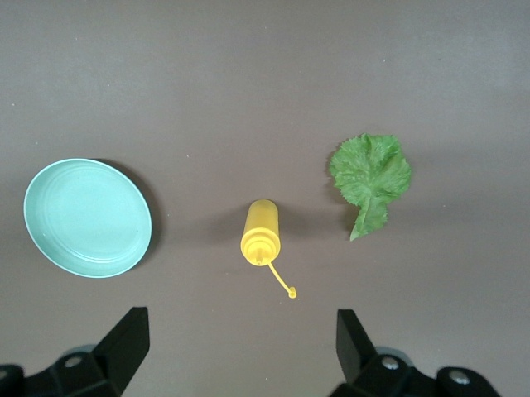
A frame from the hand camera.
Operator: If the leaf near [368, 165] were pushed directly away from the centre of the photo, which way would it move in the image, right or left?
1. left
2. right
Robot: 2.
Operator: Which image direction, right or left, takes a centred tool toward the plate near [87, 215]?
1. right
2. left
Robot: 2.
